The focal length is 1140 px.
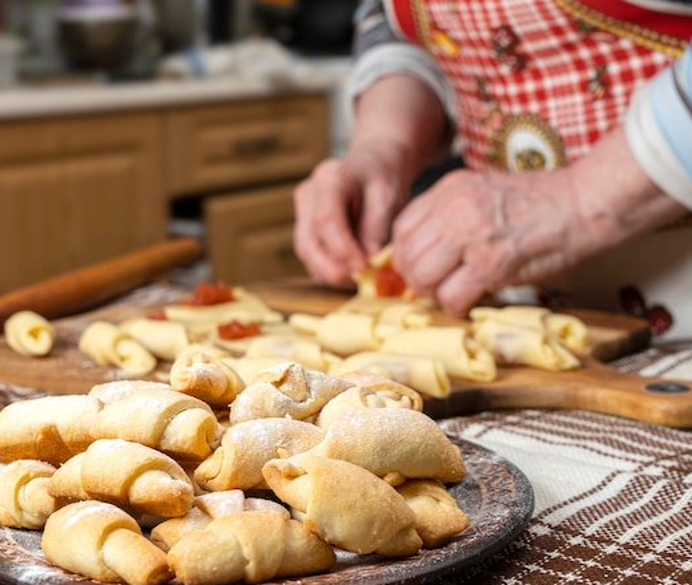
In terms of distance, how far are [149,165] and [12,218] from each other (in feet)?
1.34

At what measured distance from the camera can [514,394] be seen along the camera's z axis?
0.98 meters

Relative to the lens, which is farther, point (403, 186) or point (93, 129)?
point (93, 129)

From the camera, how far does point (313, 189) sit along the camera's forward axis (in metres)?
1.44

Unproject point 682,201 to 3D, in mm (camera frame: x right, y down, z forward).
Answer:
(316, -86, 1075)

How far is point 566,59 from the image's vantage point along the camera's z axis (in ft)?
4.00

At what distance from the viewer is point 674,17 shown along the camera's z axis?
115cm

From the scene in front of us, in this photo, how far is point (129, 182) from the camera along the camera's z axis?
2.82m

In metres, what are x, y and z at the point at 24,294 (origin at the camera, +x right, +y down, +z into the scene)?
(-0.36, 0.00, 1.28)

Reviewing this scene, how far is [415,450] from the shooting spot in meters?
0.62

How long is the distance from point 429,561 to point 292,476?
0.26ft

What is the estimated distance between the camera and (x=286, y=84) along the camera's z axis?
3.16m

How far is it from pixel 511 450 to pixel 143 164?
2.12 meters

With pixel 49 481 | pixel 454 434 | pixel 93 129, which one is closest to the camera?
pixel 49 481

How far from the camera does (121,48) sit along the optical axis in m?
3.13

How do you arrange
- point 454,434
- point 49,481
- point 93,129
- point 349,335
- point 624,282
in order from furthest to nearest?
point 93,129 → point 624,282 → point 349,335 → point 454,434 → point 49,481

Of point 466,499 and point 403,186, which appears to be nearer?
point 466,499

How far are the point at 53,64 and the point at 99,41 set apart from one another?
0.97 feet

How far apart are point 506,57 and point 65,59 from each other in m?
2.22

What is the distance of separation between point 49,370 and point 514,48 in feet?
1.95

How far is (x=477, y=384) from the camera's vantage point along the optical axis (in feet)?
3.26

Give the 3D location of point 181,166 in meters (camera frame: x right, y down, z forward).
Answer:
(-0.42, -0.32, 2.94)

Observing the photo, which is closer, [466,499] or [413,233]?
[466,499]
